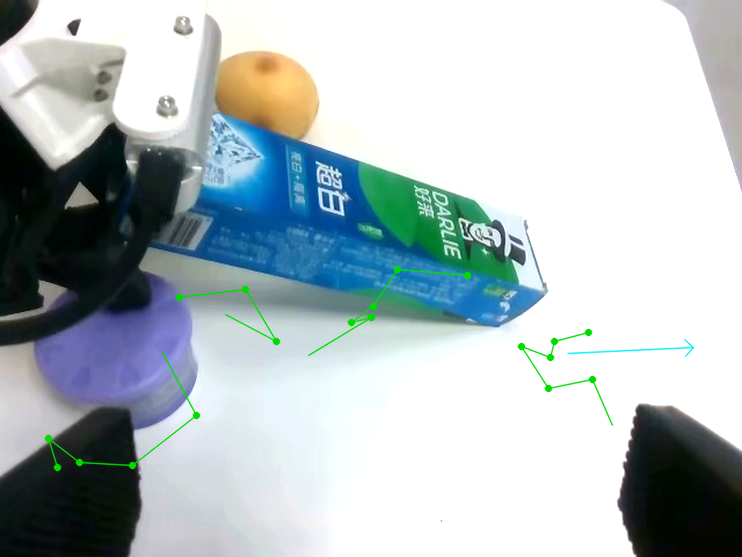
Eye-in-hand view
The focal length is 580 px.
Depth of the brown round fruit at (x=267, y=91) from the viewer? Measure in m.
0.450
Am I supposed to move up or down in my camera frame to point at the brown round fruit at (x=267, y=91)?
up
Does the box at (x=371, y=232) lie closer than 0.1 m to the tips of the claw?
no
